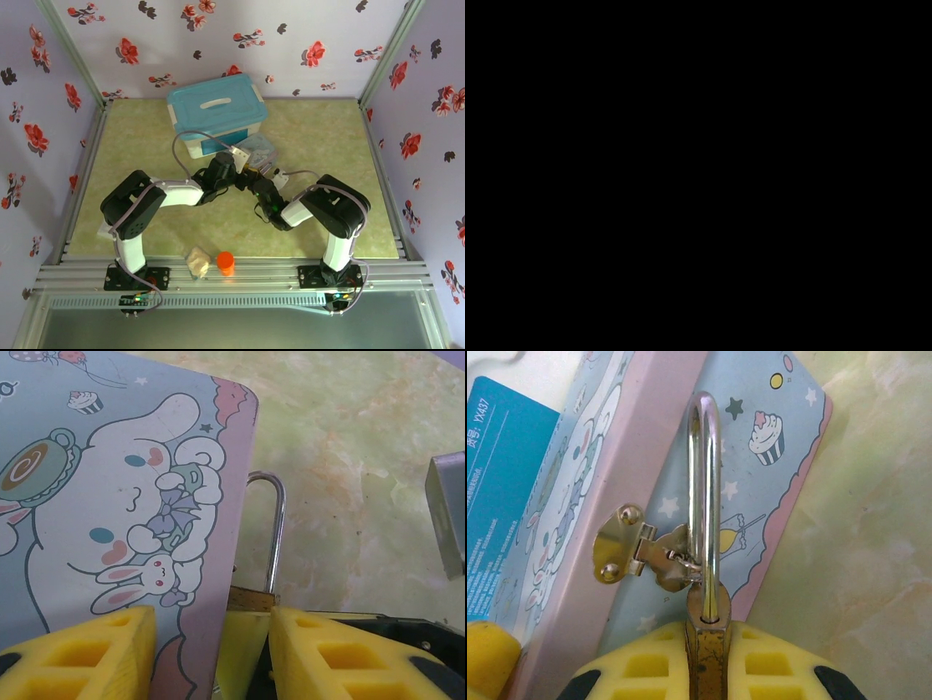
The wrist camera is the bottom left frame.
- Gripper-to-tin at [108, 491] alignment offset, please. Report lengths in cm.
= 4.0 to the left, 1.4 up
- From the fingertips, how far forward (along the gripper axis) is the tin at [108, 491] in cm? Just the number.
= 4.1
